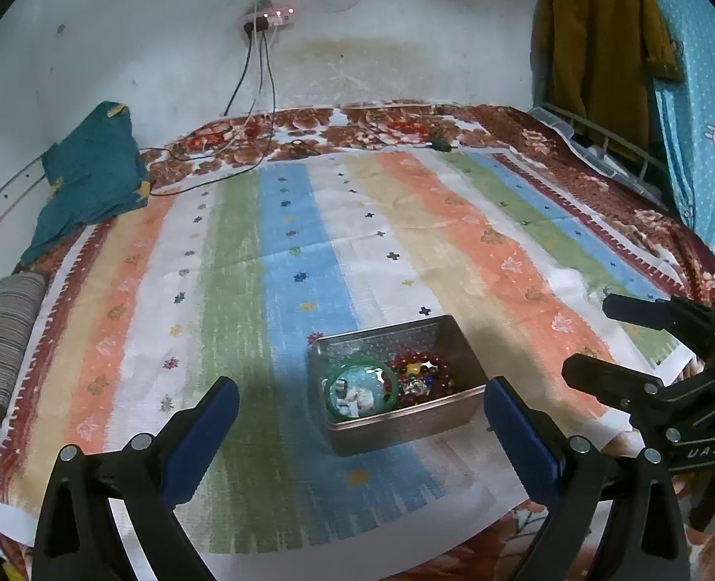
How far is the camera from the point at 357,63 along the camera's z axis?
86.3 centimetres

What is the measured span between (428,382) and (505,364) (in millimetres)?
97

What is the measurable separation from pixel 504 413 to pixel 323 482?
0.201 m

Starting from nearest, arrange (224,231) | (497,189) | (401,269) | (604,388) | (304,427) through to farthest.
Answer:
(604,388) < (304,427) < (401,269) < (224,231) < (497,189)

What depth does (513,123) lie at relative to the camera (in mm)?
965

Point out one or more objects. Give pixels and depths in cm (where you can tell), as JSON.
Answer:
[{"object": "green bangle", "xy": [361, 393]}, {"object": "teal garment", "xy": [91, 172]}, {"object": "metal tin", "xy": [407, 422], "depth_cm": 22.8}, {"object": "striped cloth", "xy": [405, 247], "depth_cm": 47.6}, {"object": "wall power strip", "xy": [271, 17]}, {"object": "red beaded bracelet", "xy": [422, 373]}]

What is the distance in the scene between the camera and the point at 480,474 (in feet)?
0.668

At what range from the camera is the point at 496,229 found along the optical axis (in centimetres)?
52.6

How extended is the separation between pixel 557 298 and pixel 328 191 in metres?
0.487

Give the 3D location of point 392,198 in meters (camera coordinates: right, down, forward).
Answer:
(0.072, -0.188, 0.598)

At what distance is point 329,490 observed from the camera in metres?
0.218

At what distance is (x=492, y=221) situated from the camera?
54.8 cm

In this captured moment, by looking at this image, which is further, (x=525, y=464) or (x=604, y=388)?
(x=604, y=388)

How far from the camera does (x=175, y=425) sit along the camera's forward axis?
7.3 centimetres

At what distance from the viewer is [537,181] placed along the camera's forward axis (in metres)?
0.747

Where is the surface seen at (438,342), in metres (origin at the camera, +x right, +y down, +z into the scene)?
(0.086, 0.055, 0.312)

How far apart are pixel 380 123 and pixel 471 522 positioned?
1041 mm

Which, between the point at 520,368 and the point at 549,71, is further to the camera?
the point at 549,71
